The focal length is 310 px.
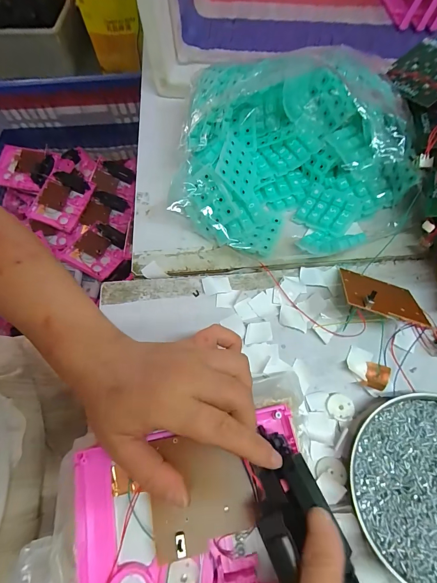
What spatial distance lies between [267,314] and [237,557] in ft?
0.628

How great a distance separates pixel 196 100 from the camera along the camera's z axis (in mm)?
336

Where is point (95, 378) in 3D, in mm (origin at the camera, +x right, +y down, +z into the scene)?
(-86, 61, 217)

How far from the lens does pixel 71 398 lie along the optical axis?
14.14 inches

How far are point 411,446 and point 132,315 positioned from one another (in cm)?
27.5

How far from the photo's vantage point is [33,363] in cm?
37.8

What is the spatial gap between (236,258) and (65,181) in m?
0.755

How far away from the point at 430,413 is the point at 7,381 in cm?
41.3

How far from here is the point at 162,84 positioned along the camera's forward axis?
0.430 metres

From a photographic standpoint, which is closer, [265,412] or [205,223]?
[265,412]

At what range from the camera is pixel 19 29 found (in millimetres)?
1339

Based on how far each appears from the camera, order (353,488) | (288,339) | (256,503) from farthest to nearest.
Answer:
(288,339) > (353,488) > (256,503)

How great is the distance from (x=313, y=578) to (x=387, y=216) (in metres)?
0.329

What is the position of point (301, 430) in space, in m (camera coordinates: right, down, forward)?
(0.066, 0.110, 0.247)

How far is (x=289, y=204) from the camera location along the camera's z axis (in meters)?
0.352

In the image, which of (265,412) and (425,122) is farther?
(425,122)

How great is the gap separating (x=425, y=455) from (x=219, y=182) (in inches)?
11.66

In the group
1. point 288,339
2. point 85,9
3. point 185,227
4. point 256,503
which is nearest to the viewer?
point 256,503

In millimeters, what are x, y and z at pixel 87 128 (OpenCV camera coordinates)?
(-422, -522, 998)

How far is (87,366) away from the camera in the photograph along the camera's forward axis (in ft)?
0.734

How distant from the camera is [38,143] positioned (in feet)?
3.371

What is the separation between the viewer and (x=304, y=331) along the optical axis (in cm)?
30.6
